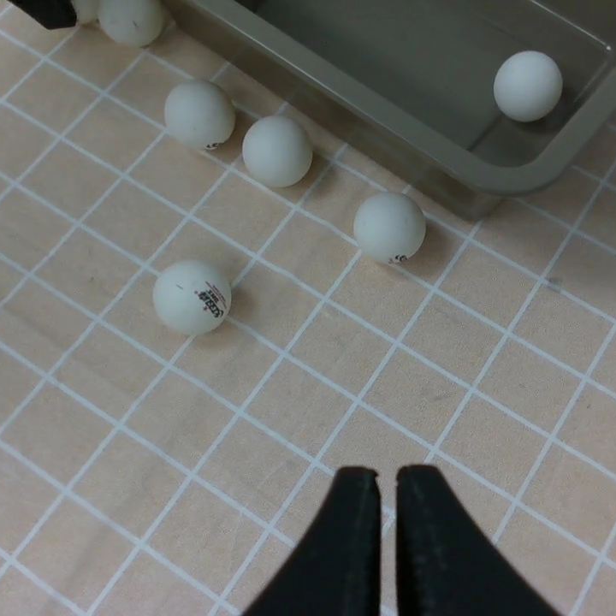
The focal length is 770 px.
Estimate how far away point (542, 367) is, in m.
0.42
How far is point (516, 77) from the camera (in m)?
0.45
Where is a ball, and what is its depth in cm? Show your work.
Location: (193, 296)
Endpoints: (157, 280), (226, 314)
Size in the image = sqrt((226 - 157)^2 + (314 - 280)^2) = 77 px
Physical size: about 3.9 cm
Distance = focal length * physical size / size in the image = 770 * 3.9 / 77 = 39.0 cm
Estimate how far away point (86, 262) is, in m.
0.44
